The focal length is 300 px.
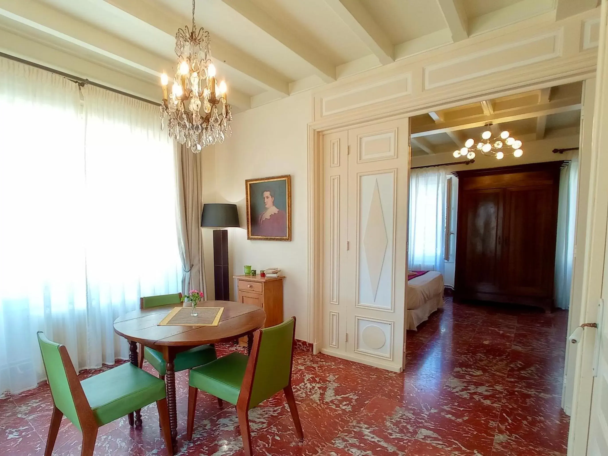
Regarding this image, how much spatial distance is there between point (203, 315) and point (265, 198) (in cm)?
177

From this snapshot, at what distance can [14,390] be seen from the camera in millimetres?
2489

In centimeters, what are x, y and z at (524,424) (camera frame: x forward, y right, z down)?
(207, 154, 137)

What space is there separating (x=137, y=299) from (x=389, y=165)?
3028 mm

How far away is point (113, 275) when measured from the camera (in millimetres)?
3086

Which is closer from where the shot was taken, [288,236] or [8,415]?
[8,415]

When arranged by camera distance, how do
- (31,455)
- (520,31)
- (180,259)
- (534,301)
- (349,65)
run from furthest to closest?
(534,301), (180,259), (349,65), (520,31), (31,455)

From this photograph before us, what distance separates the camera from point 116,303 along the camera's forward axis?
312cm

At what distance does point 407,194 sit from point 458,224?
2997mm

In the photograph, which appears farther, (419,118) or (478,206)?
(478,206)

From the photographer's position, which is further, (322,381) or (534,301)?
(534,301)

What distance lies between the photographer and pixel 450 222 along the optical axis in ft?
19.4

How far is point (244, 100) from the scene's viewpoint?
3.67 meters

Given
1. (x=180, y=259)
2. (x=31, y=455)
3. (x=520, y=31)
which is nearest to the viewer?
(x=31, y=455)

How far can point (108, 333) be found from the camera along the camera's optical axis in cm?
305

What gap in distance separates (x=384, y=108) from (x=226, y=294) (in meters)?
2.83

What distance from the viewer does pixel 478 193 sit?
16.6ft

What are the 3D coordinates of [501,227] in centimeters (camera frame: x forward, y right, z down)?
(488, 325, -1)

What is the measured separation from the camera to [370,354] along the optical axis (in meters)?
3.05

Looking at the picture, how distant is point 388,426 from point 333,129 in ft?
8.86

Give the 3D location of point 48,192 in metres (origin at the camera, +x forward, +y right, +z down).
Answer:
(2.65, -2.28, -0.32)

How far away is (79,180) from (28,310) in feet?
3.99

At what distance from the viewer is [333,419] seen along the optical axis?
2.16 meters
